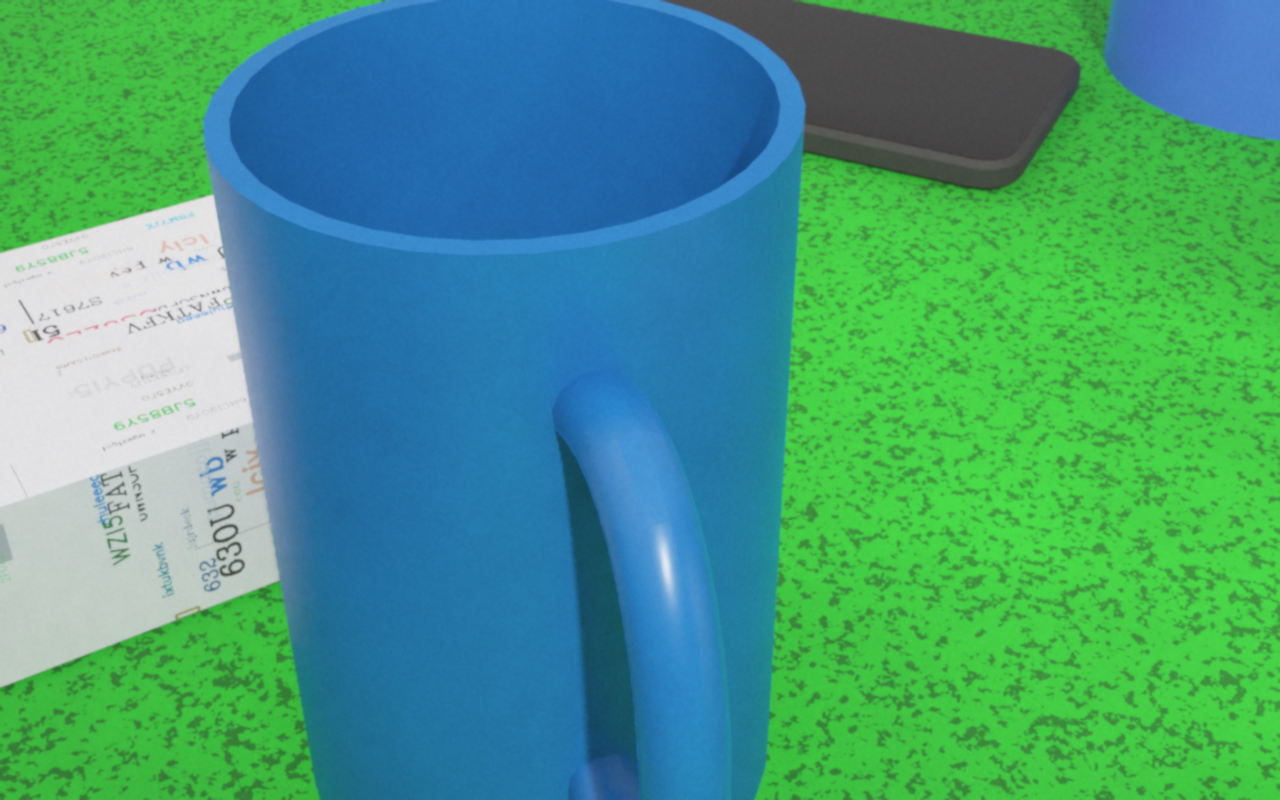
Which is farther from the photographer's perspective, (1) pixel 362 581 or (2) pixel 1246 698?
(2) pixel 1246 698

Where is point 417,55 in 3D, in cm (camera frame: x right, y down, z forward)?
(-3.1, -4.8, 23.2)

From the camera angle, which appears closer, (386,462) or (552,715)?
(386,462)

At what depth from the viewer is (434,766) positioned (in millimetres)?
224

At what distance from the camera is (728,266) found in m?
0.19

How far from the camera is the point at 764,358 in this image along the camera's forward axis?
0.671ft

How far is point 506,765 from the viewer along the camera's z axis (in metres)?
0.22

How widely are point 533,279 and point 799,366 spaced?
7.09 inches

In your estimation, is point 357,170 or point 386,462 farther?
point 357,170

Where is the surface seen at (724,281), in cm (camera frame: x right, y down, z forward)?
(1.0, -1.3, 18.9)

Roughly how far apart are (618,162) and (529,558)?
0.07 meters

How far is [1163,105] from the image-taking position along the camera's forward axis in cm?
44.6

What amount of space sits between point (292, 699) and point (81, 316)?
0.267ft

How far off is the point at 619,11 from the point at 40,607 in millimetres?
135

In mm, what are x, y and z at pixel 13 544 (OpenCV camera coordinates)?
(-98, 23, 264)

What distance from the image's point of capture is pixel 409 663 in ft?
0.70

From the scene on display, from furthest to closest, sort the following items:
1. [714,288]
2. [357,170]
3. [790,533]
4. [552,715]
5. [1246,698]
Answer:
1. [790,533]
2. [1246,698]
3. [357,170]
4. [552,715]
5. [714,288]

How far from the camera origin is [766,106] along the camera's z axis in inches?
8.38

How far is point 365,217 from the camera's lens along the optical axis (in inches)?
9.47

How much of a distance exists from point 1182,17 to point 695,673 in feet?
1.05

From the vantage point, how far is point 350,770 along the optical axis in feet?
0.77

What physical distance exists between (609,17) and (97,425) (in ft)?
0.36

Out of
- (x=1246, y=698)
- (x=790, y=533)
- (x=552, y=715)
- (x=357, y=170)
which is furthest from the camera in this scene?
(x=790, y=533)
